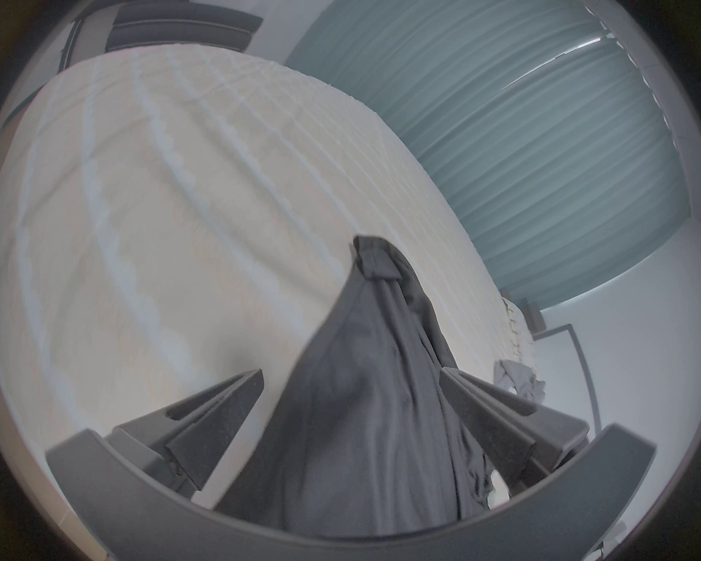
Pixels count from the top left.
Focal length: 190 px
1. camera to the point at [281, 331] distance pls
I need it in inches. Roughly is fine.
5 inches
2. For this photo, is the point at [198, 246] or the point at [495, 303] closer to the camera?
the point at [198, 246]
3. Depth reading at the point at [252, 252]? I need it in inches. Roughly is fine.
5 inches
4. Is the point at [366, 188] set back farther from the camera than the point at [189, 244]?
yes
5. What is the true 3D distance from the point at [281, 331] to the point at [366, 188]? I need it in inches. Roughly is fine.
11 inches
